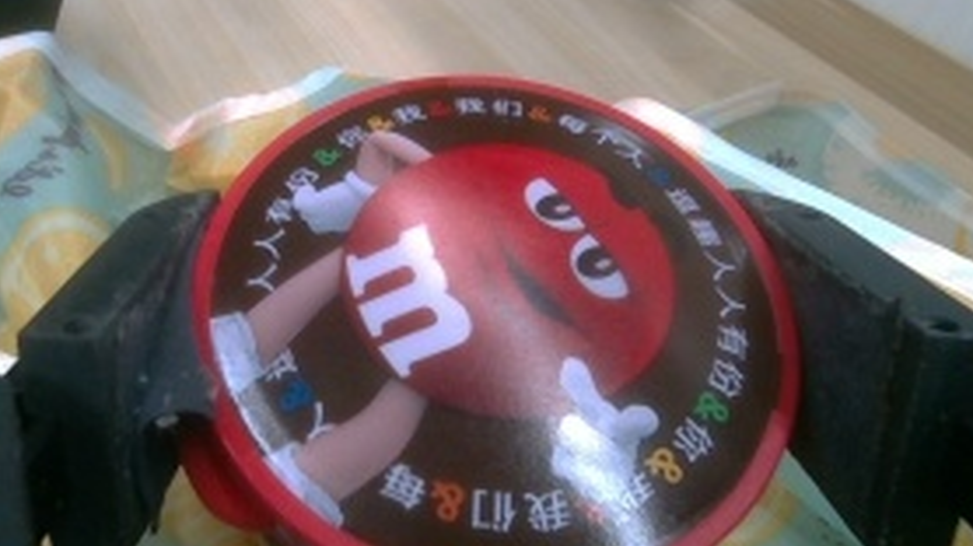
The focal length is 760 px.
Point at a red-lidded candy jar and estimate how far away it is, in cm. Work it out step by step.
Position in the image: (498, 334)
Opposite edges: (199, 335), (791, 346)
Apparent size = √((791 − 199)² + (346 − 335)²) = 592 px
Actual size ≈ 6.1 cm
Distance from the camera = focal length × actual size / apparent size = 760 × 6.1 / 592 = 7.8 cm
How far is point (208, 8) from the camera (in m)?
0.290
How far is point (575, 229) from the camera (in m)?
0.086
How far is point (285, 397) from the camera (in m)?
0.072
